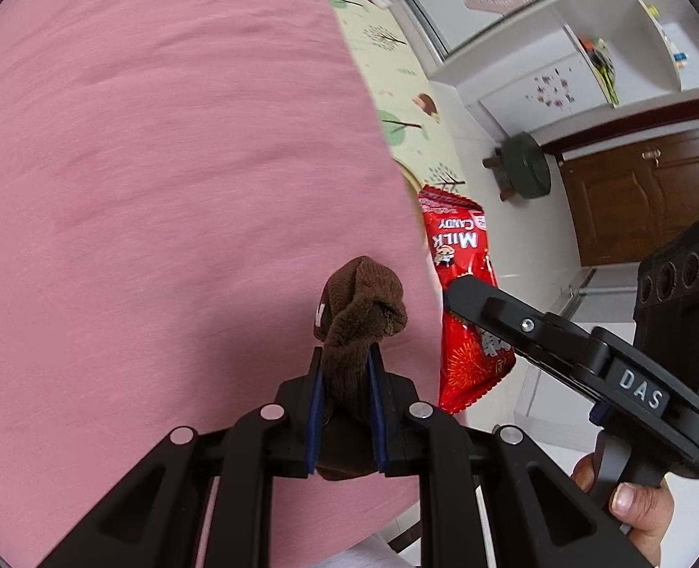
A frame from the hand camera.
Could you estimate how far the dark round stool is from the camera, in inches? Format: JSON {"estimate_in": 42.1}
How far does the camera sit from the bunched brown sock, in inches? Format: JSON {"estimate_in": 4.2}
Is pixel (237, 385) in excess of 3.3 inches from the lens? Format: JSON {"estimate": true}
